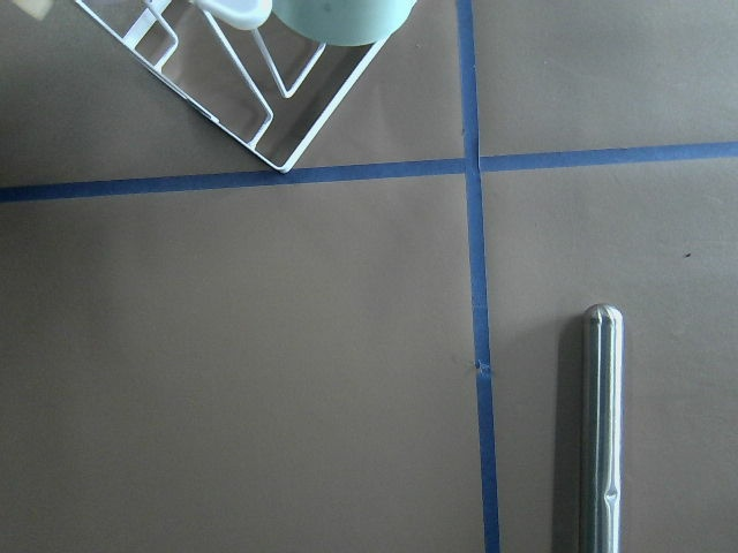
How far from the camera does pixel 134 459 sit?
0.355 m

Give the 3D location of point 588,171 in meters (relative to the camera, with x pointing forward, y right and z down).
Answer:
(0.345, 0.141, -0.070)

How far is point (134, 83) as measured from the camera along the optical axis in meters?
0.348

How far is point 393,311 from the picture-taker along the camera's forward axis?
0.350 metres

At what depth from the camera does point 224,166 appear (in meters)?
0.349

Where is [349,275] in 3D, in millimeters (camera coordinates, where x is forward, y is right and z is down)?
(350, -13, -2)

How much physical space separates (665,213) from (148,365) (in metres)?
0.351

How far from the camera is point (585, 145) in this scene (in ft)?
1.131

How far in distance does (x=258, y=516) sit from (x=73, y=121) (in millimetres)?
287

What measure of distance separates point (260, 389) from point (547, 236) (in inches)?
8.36

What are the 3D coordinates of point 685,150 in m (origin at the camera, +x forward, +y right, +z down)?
(0.344, 0.203, -0.083)

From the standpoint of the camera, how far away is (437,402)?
0.351 metres

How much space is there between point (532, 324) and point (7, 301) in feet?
1.134

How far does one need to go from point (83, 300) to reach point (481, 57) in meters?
0.304

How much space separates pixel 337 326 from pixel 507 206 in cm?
13.5

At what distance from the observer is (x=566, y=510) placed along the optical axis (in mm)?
352

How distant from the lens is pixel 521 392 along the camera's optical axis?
0.350 meters

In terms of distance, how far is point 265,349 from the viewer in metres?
0.352
